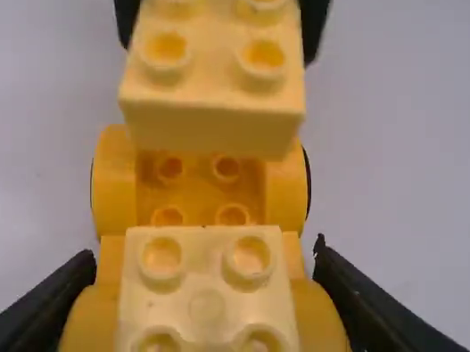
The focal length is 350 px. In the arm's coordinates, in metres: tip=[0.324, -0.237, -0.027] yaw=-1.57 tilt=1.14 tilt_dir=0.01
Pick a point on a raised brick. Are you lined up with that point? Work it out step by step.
Raised brick: at (213, 122)
Where the gripper would land if lowered vertically: (206, 267)
Offset right in the picture ~ 0.003 m
Offset up in the picture ~ 0.010 m
Picture right, in the arm's axes = (cos(yaw), sin(yaw)) = (cos(-1.57), sin(-1.57)) = (0.001, -1.000)
Picture up, in the arm's axes = (-sin(yaw), cos(yaw)) = (1.000, 0.001)
Move = offset right * picture right + offset up * picture up = 0.003 * (0.001, -1.000) + 0.010 * (1.000, 0.001) = (0.010, -0.003) m
Target = tip + move = (0.324, -0.237) + (0.010, -0.003) = (0.334, -0.240) m
Length of the move = sqrt(0.010**2 + (-0.003)**2) = 0.010 m
Lined up (within 0.02 m)? 0.010 < 0.02, so yes
